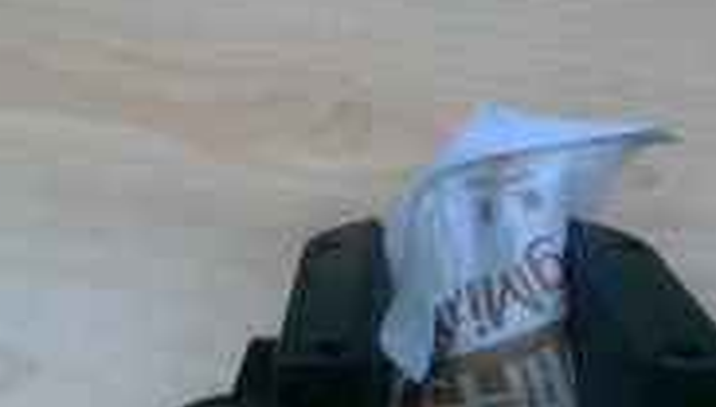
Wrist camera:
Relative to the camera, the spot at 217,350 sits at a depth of 5.3 inches.
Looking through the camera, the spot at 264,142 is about 6.3 inches away.
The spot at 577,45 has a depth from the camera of 6.9 inches.
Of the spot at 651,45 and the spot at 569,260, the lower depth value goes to the spot at 569,260.
